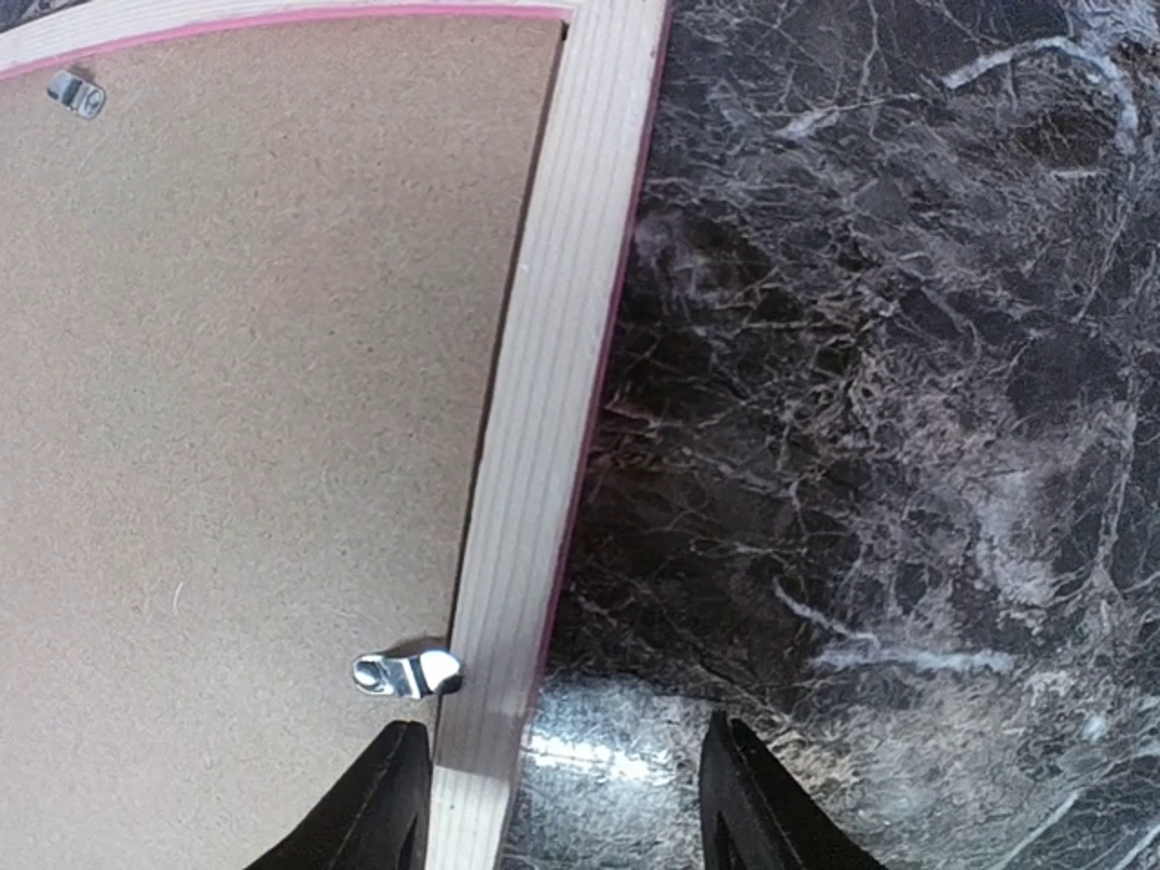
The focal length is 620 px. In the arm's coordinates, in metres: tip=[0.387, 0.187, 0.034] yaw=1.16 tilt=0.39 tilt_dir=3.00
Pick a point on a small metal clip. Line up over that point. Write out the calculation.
Small metal clip: at (432, 671)
Spot straight below the gripper: (578, 695)
Error right in the image ≈ -0.027 m
Error up in the image ≈ 0.005 m
Image right, in the arm's axes = (cos(yaw), sin(yaw)) = (cos(1.16), sin(1.16)) = (0.399, 0.917)
Image up, in the arm's axes = (-sin(yaw), cos(yaw)) = (-0.917, 0.399)
Move = error right × image right + error up × image up = -0.027 × (0.399, 0.917) + 0.005 × (-0.917, 0.399) = (-0.015, -0.023) m
New position = tip + move = (0.387, 0.187) + (-0.015, -0.023) = (0.372, 0.164) m
Length of the move = √((-0.015)² + (-0.023)²) = 0.027 m
Lined up to begin with (within 0.02 m)? 0.027 ≥ 0.02, so no
